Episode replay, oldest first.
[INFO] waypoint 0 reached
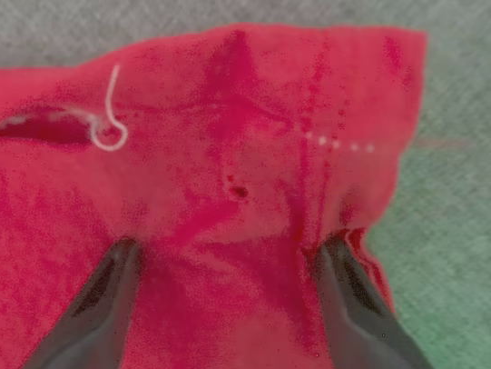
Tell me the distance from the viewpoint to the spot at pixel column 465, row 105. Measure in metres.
approx. 0.086 m
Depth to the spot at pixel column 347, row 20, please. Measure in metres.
approx. 0.085 m
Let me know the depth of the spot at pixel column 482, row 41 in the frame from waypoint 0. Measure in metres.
approx. 0.084 m
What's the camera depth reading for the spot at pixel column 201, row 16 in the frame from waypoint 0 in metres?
approx. 0.087 m
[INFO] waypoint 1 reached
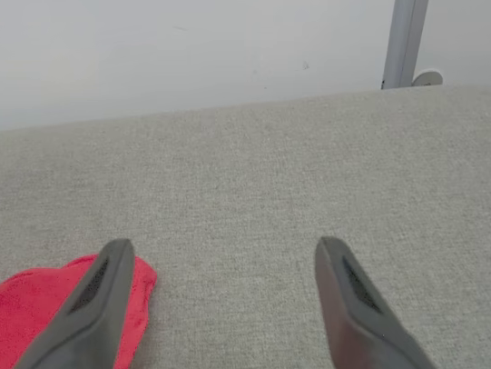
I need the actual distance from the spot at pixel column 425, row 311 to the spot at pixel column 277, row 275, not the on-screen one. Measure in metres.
approx. 0.082 m
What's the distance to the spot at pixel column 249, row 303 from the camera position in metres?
approx. 0.255 m
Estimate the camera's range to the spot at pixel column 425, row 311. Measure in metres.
approx. 0.251 m
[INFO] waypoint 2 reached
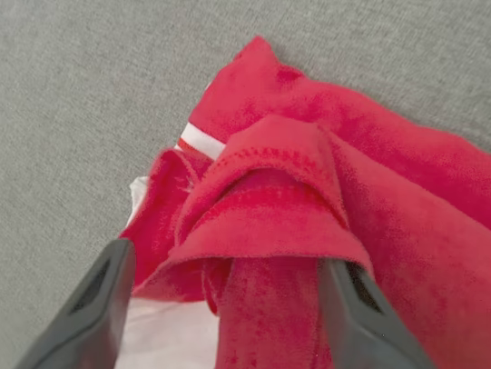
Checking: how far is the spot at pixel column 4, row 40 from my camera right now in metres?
approx. 0.299 m
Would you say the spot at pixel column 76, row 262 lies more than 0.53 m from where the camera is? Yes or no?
no
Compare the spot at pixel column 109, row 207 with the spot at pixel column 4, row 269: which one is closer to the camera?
the spot at pixel column 109, row 207
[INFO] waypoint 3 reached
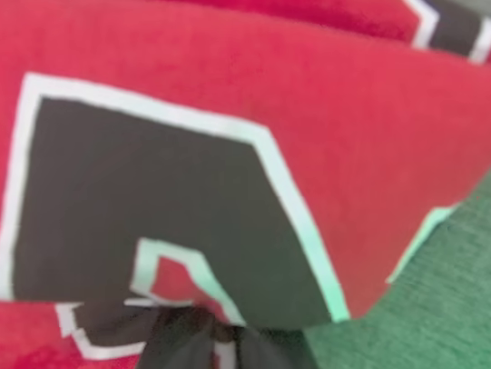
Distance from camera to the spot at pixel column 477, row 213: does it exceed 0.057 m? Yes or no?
yes
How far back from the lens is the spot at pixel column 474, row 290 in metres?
approx. 0.090 m
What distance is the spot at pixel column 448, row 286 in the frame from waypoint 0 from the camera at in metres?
approx. 0.093 m
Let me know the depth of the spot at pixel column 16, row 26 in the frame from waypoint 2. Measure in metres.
approx. 0.296 m
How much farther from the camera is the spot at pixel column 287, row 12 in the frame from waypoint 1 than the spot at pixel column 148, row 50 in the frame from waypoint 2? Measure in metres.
0.315 m
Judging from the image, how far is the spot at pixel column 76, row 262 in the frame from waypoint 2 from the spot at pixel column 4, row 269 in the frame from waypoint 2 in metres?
approx. 0.065 m
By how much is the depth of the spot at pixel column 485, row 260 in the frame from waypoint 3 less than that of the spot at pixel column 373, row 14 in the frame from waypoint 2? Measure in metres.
0.099 m
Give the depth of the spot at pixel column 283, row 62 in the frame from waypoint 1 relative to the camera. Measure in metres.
approx. 0.598 m
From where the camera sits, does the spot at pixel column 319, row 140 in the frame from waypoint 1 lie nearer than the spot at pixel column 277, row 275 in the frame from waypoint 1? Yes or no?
no
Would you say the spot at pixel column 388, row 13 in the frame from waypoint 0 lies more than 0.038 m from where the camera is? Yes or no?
yes
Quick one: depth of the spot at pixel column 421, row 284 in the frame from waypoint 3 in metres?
approx. 0.092 m
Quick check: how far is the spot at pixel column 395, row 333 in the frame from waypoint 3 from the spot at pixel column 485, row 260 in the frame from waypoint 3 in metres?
approx. 0.023 m
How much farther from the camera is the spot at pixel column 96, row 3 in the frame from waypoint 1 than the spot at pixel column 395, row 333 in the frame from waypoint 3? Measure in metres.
0.415 m
